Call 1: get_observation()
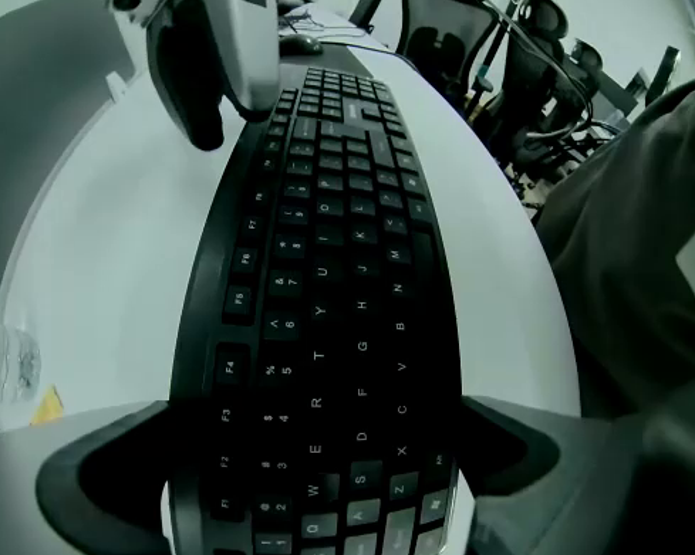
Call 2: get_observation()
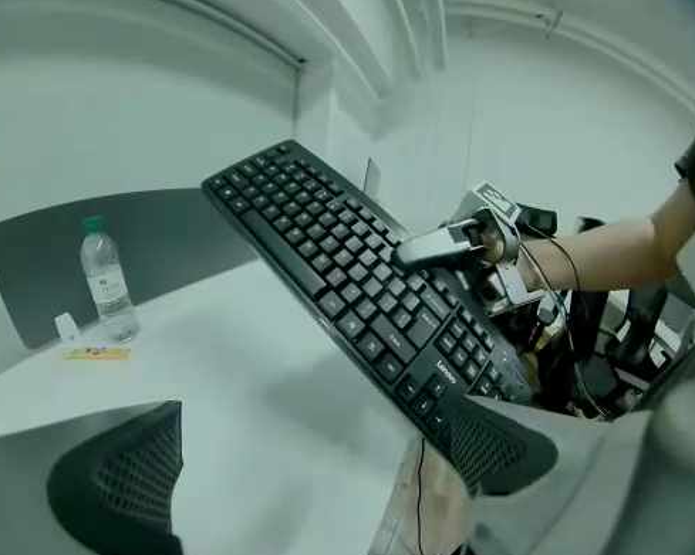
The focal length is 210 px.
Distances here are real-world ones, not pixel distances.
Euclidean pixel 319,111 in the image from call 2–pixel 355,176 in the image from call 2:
58.7 centimetres.
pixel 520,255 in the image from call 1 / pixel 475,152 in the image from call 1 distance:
13.5 centimetres.
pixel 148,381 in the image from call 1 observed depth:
8.3 centimetres.
